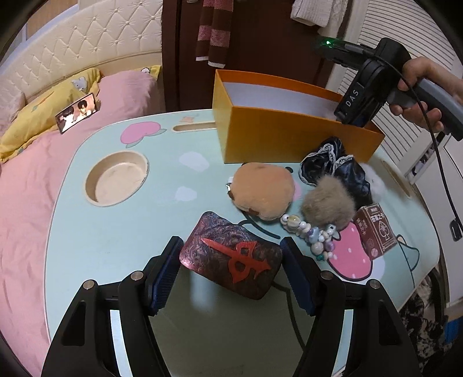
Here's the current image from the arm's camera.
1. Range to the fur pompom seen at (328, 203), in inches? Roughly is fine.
Its depth is about 5 inches.
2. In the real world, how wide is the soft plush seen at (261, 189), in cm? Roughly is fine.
It's about 5 centimeters across.
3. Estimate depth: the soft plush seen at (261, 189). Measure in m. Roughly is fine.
I'd estimate 0.13 meters.
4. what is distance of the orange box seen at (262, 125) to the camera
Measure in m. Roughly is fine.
The depth is 0.15 meters.
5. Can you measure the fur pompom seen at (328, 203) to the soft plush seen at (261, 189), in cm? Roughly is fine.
Estimated: 5 centimeters.
